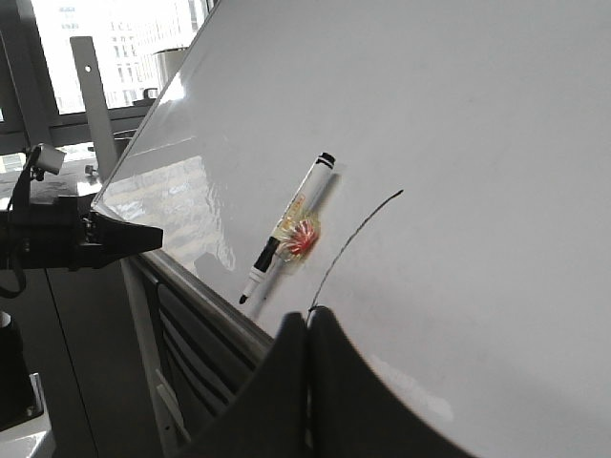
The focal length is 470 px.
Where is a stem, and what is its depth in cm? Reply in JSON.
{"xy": [352, 236], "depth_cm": 35.4}
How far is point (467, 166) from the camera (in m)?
0.30
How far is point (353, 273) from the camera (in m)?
0.34
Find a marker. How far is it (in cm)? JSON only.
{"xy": [308, 190], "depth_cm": 37.4}
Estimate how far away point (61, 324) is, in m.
1.07
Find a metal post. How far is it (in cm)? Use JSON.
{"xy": [92, 96], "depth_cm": 79.7}
